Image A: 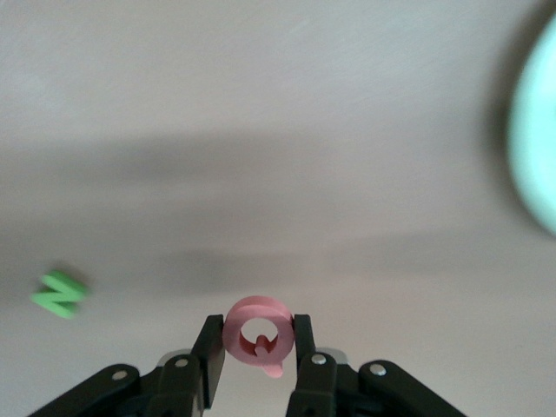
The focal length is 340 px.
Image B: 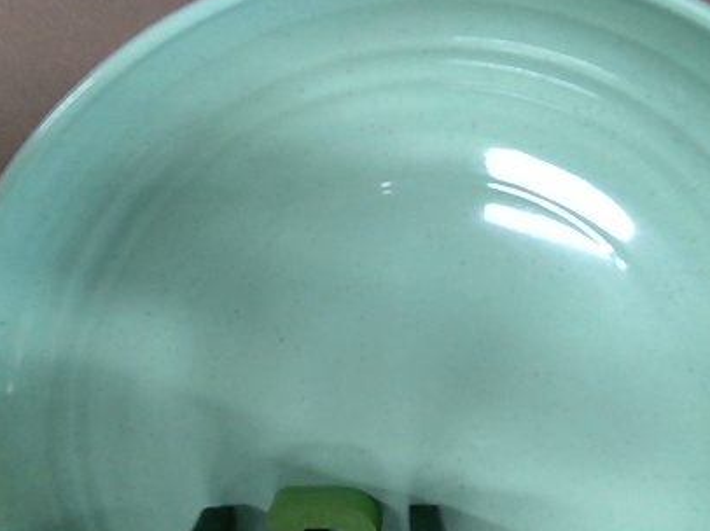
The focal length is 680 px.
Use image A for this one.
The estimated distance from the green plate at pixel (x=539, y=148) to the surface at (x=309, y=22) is 176 mm.
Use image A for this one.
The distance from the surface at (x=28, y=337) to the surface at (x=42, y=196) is 127 mm.
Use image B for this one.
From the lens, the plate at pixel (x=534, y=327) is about 144 mm away.
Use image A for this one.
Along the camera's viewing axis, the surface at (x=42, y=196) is 238 mm out.
